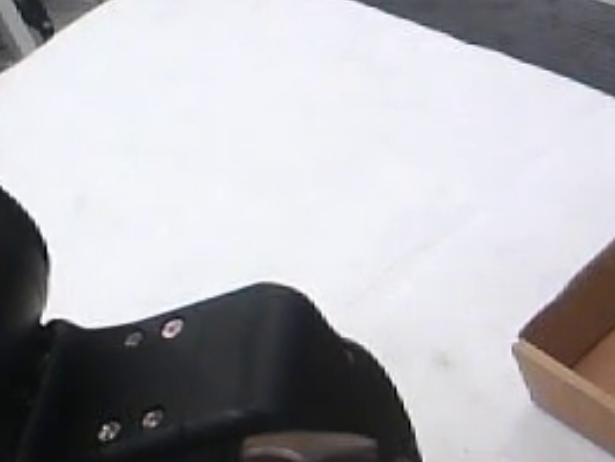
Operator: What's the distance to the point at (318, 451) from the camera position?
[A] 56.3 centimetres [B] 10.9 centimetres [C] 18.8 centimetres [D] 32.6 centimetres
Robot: [B]
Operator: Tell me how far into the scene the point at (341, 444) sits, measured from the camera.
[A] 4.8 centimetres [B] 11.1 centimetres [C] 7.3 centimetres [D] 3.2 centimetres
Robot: [B]
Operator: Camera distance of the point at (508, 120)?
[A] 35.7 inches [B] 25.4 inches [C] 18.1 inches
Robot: [B]
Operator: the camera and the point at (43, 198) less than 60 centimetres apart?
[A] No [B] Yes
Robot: [A]
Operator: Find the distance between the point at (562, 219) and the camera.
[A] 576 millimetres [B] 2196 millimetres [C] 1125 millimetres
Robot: [A]
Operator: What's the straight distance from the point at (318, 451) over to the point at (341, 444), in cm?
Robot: 0.3 centimetres.
